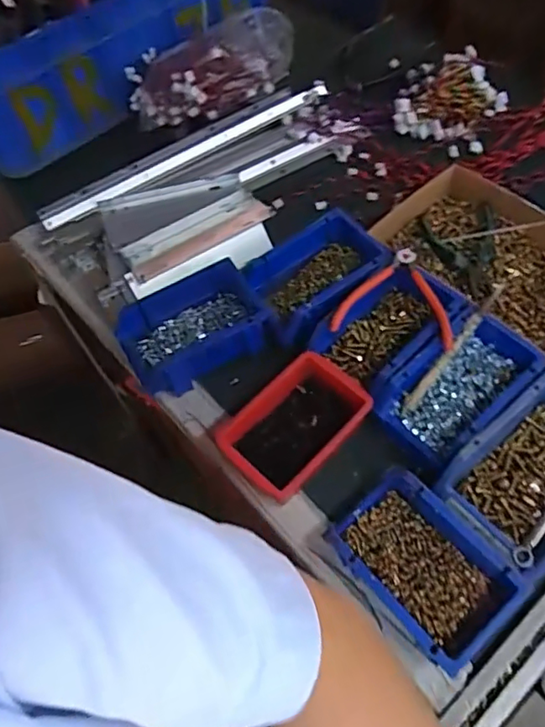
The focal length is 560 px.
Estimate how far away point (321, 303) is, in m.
0.66
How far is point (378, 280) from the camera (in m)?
0.62
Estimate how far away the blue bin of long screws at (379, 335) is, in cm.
63.6
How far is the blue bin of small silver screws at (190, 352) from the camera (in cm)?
66.8
